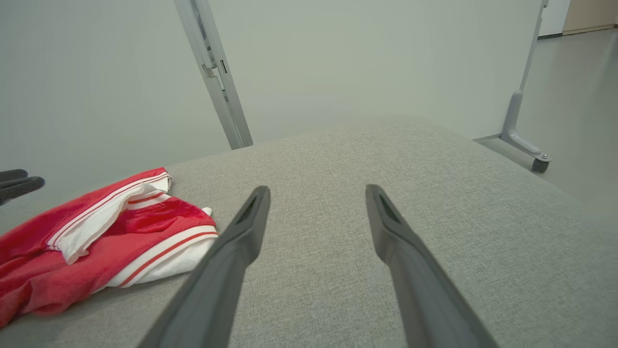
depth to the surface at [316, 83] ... 0.72 meters.
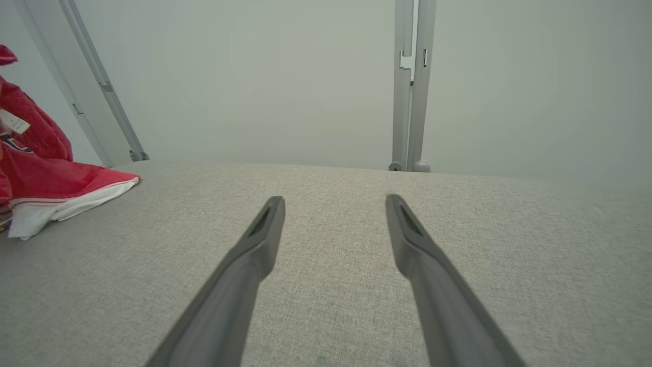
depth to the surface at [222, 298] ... 0.06 meters.
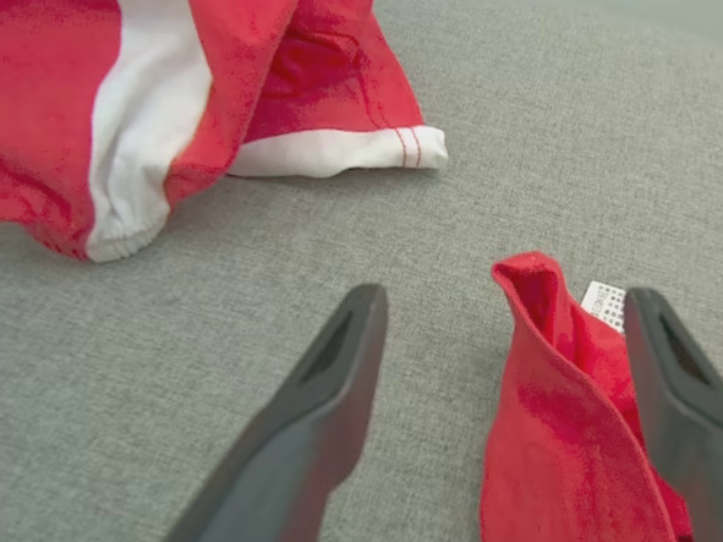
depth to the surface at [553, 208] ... 0.22 meters.
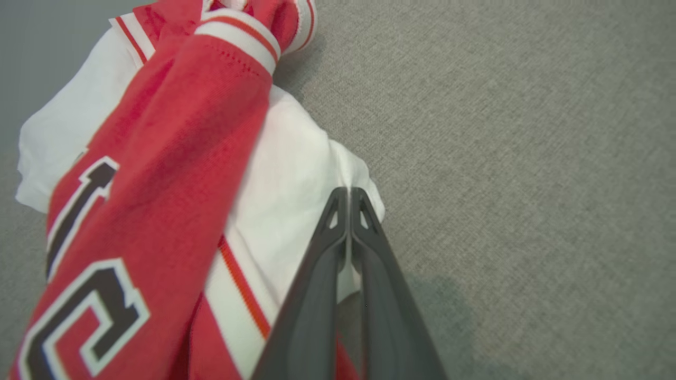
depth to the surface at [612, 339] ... 0.09 meters.
